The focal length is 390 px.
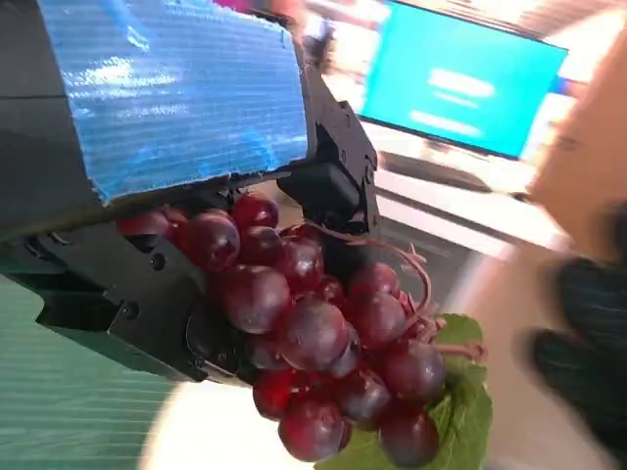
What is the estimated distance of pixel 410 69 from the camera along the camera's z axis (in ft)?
3.678

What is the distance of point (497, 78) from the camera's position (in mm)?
1102

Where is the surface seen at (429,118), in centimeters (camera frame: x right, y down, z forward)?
(36.0, -36.4, 117.5)

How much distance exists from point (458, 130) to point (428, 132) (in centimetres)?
8.8

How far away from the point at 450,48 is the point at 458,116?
192mm

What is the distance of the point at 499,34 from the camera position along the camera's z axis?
1.059 m

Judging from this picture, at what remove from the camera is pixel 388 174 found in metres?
1.178

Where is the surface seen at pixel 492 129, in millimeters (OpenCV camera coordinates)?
(549, -328, 1163)

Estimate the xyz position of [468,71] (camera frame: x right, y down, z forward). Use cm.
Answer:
(45.3, -47.9, 110.4)

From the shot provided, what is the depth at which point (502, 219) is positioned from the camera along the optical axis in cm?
114.2

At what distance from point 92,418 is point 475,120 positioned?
3.924ft

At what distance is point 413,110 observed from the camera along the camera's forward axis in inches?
46.04

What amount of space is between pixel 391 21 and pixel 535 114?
504 millimetres

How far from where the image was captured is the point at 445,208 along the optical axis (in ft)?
3.823

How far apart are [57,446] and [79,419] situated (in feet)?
0.079

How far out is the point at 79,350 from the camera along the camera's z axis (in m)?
0.358

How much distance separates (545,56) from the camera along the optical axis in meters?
1.063

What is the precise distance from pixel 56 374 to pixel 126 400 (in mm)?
66
